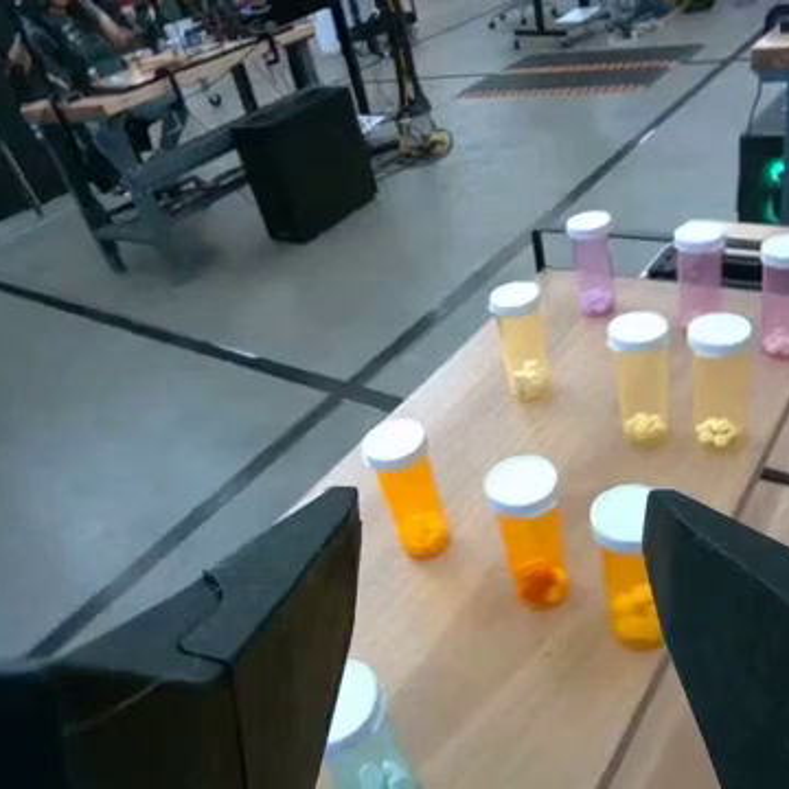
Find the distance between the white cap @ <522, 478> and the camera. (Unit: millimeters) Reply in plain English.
Along the camera's viewing axis, the white cap @ <522, 478> is 255 millimeters out.
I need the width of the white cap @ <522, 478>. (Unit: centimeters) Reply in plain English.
The true width of the white cap @ <522, 478> is 2.5 centimeters.
